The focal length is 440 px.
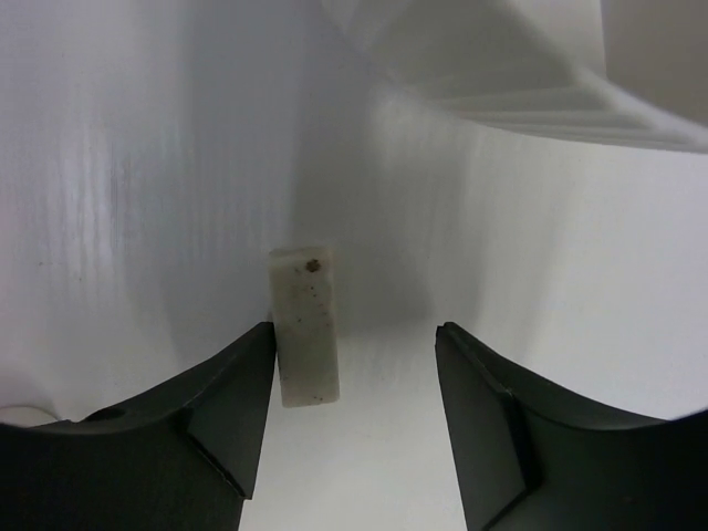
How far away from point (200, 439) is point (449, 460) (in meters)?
0.126

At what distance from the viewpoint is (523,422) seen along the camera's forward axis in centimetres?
7.2

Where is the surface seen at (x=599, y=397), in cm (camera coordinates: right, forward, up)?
(9.7, 17.7, -5.2)

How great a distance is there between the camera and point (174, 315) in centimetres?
14.0

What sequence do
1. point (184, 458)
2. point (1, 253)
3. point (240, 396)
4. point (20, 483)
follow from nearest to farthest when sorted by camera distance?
point (20, 483)
point (184, 458)
point (240, 396)
point (1, 253)

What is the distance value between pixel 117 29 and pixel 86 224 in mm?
54

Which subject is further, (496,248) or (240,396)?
(496,248)

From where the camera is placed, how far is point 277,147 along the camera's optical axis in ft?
0.419

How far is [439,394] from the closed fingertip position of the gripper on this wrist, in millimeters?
44

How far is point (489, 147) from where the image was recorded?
13.7 cm

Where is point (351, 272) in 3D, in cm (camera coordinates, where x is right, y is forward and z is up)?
(-0.4, 14.4, -0.1)

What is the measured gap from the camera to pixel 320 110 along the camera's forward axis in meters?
0.126

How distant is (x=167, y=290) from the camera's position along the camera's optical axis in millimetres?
136

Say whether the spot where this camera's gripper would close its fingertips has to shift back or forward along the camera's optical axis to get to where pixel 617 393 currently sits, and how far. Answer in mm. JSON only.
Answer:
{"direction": "forward", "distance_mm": 29}

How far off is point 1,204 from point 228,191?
2.47 inches

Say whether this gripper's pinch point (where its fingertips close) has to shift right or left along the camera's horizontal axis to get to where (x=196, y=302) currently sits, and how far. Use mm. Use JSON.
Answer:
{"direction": "left", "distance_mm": 50}

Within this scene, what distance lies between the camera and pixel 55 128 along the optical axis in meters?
0.118

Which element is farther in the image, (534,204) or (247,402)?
(534,204)

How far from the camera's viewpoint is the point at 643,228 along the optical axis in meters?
0.155

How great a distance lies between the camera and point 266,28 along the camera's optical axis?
0.117 m

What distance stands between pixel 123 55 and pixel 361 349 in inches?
4.43

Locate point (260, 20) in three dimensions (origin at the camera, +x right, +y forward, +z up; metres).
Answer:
(-0.027, 0.117, 0.068)

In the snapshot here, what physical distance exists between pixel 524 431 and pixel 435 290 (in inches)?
3.22

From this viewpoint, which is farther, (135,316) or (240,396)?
(135,316)

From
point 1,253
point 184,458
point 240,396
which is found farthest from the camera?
point 1,253

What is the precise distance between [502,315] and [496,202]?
42mm

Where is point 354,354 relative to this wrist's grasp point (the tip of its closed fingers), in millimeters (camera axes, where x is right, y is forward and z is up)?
(0, 5, -8)
